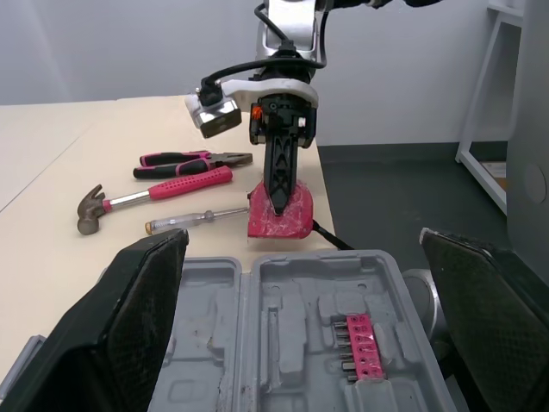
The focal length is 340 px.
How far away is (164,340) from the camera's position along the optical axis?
7.8 centimetres

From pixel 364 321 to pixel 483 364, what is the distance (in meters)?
0.17

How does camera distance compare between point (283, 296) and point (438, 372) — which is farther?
point (283, 296)

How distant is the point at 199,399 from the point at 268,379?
0.04 m

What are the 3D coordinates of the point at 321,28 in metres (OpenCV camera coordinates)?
(0.044, -0.168, 0.317)

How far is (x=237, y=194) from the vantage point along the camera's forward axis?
1.342 feet

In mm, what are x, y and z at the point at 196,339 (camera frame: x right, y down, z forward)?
(-56, 96, 243)

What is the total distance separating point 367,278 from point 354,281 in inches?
0.44

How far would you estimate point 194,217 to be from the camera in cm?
36.6

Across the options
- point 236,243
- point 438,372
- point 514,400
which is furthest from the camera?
point 236,243

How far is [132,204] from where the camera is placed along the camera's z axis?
15.82 inches

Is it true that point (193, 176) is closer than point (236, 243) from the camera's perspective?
No

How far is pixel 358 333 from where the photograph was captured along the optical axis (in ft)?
0.75

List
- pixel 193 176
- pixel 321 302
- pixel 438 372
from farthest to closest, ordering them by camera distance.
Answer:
pixel 193 176, pixel 321 302, pixel 438 372

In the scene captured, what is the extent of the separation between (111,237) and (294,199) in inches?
7.98

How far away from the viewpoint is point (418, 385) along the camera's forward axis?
0.21 meters

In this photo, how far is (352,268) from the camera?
0.28m

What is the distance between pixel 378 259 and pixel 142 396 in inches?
9.52

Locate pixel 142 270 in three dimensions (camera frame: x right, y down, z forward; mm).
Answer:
(-28, 13, 71)

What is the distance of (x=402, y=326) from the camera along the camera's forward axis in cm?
22.9

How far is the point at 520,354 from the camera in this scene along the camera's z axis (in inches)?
2.44

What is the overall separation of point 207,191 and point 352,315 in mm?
244

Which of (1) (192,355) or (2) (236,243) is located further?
(2) (236,243)
